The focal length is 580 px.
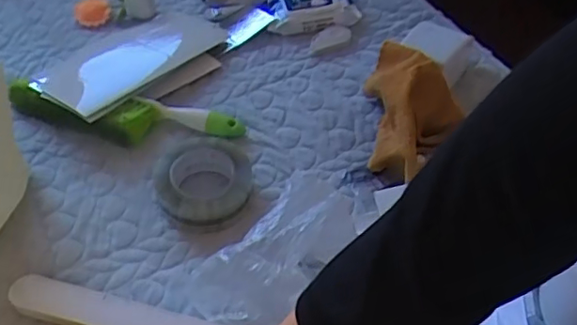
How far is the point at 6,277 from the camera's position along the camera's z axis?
634 millimetres

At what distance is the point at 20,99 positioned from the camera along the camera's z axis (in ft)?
2.589

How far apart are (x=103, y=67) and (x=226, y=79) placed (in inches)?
8.66

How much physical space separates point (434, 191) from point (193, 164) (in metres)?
0.489

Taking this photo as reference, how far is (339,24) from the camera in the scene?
0.969 m

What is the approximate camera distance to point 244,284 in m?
0.614

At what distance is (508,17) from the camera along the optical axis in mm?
1490

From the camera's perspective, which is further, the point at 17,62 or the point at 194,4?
the point at 194,4

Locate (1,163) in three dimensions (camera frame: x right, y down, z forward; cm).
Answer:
(-32.1, 0.2, 65.1)

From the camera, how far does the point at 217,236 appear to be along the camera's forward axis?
2.290 feet

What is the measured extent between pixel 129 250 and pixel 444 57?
0.504m

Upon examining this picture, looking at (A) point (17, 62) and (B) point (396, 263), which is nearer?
(B) point (396, 263)

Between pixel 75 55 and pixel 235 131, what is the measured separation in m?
0.291

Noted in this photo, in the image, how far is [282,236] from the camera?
23.81 inches

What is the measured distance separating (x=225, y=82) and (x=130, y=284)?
34.5cm

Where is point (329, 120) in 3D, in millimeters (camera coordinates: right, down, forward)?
(58, -59, 827)

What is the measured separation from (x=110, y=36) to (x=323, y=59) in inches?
13.37

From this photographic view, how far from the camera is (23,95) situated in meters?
0.787

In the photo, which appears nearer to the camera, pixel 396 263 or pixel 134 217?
pixel 396 263

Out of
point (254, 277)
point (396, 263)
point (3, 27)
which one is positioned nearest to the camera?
point (396, 263)

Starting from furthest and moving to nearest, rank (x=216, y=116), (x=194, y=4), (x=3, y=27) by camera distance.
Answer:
(x=194, y=4) > (x=3, y=27) > (x=216, y=116)

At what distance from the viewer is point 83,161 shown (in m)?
0.768

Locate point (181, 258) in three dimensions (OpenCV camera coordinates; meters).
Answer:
(-0.125, 0.113, 0.682)
